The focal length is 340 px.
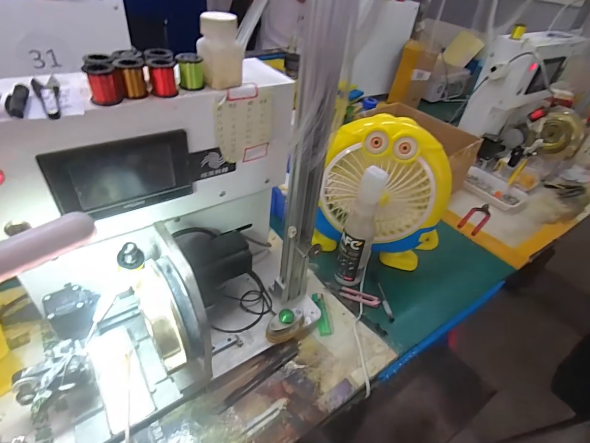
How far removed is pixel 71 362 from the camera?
33.1 centimetres

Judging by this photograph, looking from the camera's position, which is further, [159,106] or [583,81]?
[583,81]

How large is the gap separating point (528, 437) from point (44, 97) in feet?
5.357

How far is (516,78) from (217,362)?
2.958ft

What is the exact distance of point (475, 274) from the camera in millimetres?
662

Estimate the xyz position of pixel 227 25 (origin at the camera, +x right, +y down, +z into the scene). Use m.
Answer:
(-0.068, -0.196, 0.338)

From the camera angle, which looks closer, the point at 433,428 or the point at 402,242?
the point at 402,242

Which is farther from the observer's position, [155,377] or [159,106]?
[155,377]

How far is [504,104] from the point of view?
2.792 feet

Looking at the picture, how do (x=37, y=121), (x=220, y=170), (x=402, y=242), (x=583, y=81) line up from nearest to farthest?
(x=37, y=121) → (x=220, y=170) → (x=402, y=242) → (x=583, y=81)

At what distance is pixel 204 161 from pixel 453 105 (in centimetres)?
130.7

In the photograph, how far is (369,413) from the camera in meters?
1.053

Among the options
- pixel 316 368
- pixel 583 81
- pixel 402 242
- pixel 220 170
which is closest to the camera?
pixel 220 170

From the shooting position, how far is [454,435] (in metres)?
1.076

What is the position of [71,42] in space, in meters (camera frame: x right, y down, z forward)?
(-0.471, -0.376, 0.713)

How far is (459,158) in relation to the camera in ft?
2.549

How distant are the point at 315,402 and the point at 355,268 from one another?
21.9cm

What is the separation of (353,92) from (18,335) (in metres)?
1.075

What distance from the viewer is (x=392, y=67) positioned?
50.85 inches

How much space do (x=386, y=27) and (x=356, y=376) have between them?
47.75 inches

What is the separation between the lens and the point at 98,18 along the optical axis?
716mm

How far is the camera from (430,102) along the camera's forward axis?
53.42 inches

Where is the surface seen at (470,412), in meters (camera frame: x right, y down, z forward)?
(0.572, 0.620, 1.101)
